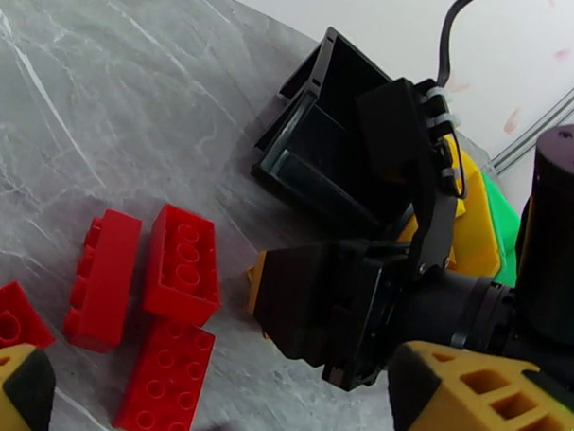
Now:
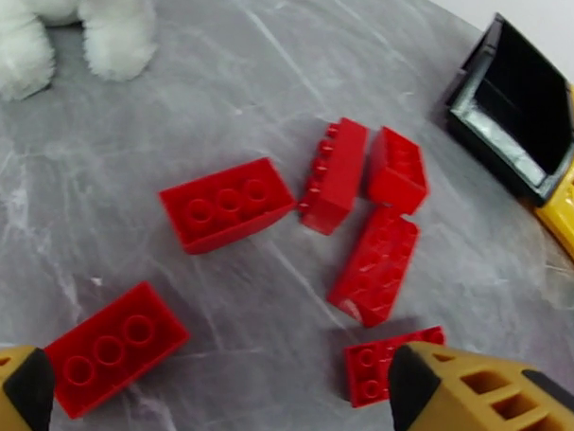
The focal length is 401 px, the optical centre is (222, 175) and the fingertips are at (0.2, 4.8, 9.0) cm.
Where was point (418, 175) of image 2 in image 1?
[207, 277]
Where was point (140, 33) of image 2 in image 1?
out of view
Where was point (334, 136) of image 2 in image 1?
[96, 238]
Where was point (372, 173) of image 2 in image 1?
[147, 279]
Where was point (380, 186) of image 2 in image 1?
[156, 300]
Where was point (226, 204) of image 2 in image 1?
out of view
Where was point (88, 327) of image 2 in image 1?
out of view
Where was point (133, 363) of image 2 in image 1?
out of view
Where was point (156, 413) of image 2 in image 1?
out of view
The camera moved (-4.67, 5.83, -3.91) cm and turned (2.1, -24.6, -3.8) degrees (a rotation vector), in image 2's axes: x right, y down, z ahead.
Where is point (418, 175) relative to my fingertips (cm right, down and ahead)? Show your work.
Same point in image 1: (207, 277)
Lens distortion: small
Without the rotation = (207, 277) rotated by (-2.1, 24.6, 3.8) degrees = (380, 306)
Shift in y = 306 - 175 = 131 px
Pixels from centre = 306 - 175 = 131 px
Depth = (focal length * move down - pixels from centre * move ahead) / shift = (401 * 5.83 - 131 * (-3.91)) / 131 = (2337.83 - (-512.21)) / 131 = 2850.04 / 131 = 21.8 cm
Right of the camera ≈ 11.8 cm
Down from the camera ≈ 0.0 cm
Offset = (right, down, depth) - fingertips = (11.8, 0.0, 21.8) - (0.2, 4.8, 9.0) = (11.6, -4.8, 12.8) cm
Is that point where the fingertips would close? no
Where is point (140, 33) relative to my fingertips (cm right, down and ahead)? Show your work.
Same point in image 1: out of view, so can't triangulate
Estimated depth ≈ 24.2 cm
Right of the camera ≈ -5.3 cm
Down from the camera ≈ -9.1 cm
Offset = (right, down, depth) - fingertips = (-5.3, -9.1, 24.2) - (0.2, 4.8, 9.0) = (-5.5, -13.9, 15.2) cm
Is that point where the fingertips would close? no
